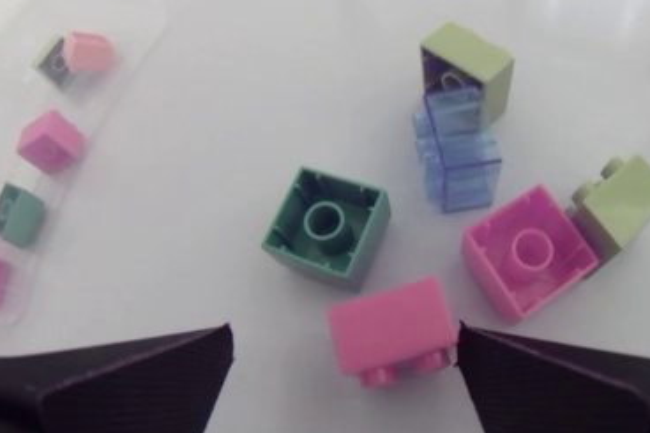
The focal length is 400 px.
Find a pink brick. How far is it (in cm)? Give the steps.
Location: (393, 327)
Edges: (334, 352), (453, 317)
Size in pixels = √((453 − 334)² + (352 − 317)²) = 124 px
Physical size ≈ 3.2 cm
Depth = focal length × physical size / size in pixels = 400 × 3.2 / 124 = 10.3 cm
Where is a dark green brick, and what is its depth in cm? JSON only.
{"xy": [327, 225], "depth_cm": 13.6}
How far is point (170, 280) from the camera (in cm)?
15.6
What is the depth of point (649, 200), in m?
0.097
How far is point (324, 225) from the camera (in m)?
0.135
